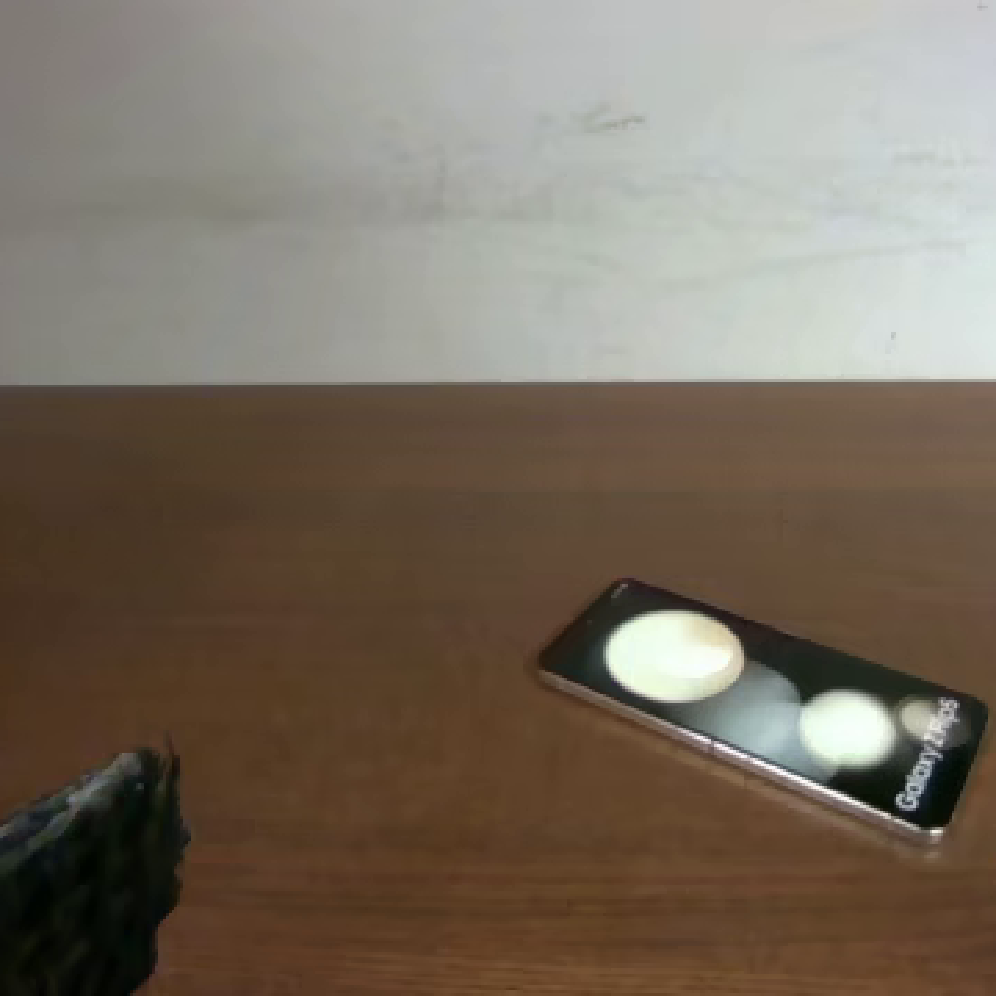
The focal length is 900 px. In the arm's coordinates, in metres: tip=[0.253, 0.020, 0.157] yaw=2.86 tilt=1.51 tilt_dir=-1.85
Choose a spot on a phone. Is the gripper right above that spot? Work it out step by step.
Phone: pixel (842, 729)
Going straight down, the gripper lands: below the picture
Offset right in the picture ≈ 0.079 m
Offset up in the picture ≈ 0.185 m
Picture right, in the arm's axes = (cos(yaw), sin(yaw)) = (cos(2.86), sin(2.86)) = (-0.961, 0.278)
Picture up, in the arm's axes = (-sin(yaw), cos(yaw)) = (-0.278, -0.961)
Move = offset right × picture right + offset up × picture up = 0.079 × (-0.961, 0.278) + 0.185 × (-0.278, -0.961) = (-0.127, -0.156) m
Goal = tip + move = (0.253, 0.020) + (-0.127, -0.156) = (0.126, -0.136) m
Distance to move = √((-0.127)² + (-0.156)²) = 0.201 m
Lined up (within 0.02 m)? 0.201 ≥ 0.02, so no
